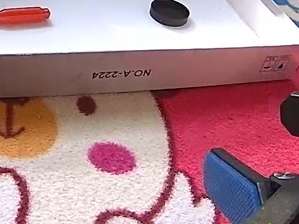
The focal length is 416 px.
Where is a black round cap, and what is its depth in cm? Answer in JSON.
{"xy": [168, 11], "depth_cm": 34.2}
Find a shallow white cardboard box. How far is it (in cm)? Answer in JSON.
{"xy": [84, 77], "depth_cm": 24.7}
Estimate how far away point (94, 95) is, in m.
0.261
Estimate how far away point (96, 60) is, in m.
0.241
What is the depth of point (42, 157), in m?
0.216
